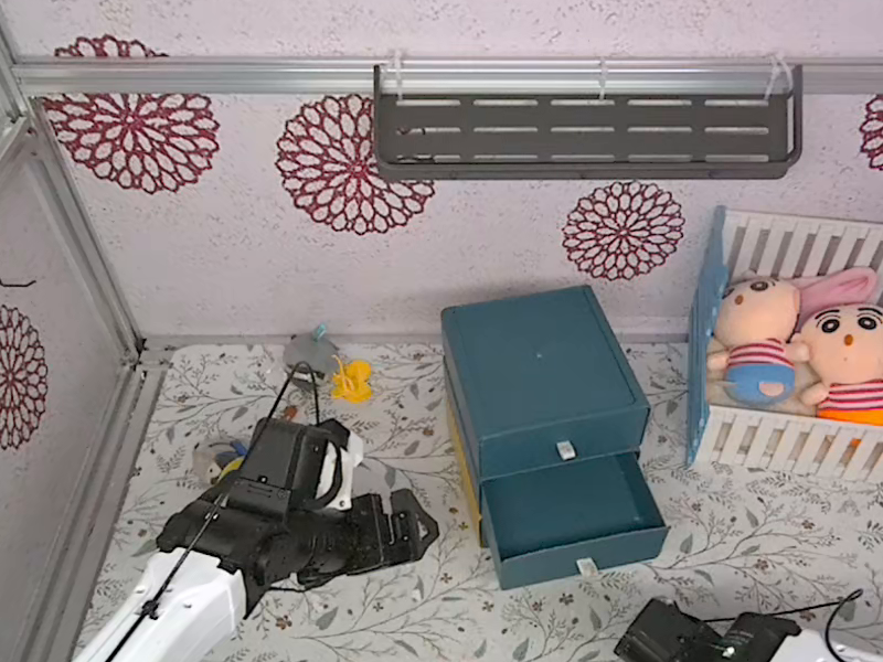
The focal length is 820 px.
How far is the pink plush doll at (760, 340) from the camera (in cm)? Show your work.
Real span ~ 17.6 cm
Endpoints: (760, 275), (760, 406)
Apparent span = 406 - 275 = 131 px
Depth = focal length * real span / apparent span = 820 * 17.6 / 131 = 110.2 cm
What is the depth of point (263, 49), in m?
0.944
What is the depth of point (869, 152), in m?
1.061
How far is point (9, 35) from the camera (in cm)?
92.3
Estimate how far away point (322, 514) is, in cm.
71.4
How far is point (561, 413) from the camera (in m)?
0.865
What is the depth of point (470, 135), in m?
0.958
